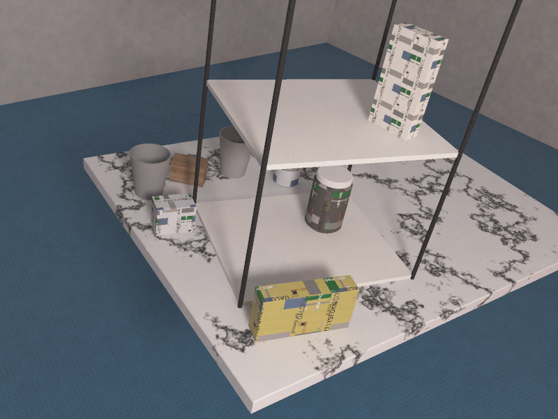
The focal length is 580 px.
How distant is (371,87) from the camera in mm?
1224

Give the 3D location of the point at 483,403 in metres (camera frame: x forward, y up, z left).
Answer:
(2.028, -0.678, -0.712)

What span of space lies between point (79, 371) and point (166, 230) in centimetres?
93.1

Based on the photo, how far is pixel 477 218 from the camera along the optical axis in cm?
143.8

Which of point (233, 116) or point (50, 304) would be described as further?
point (50, 304)

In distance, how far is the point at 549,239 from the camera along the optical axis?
141.5cm

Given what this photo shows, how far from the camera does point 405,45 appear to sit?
38.48 inches

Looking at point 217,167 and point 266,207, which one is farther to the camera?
point 217,167

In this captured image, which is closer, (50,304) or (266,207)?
(266,207)

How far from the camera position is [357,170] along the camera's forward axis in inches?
60.60

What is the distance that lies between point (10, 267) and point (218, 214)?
4.289 ft

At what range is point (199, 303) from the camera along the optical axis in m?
1.043

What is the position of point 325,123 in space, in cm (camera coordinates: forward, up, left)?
(104.3, 15.5, -8.3)

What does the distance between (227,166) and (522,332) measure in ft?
5.261

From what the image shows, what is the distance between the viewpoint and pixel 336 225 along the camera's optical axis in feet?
4.115

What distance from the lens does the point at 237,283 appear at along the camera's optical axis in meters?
1.089

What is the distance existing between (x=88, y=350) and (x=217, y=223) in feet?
3.198
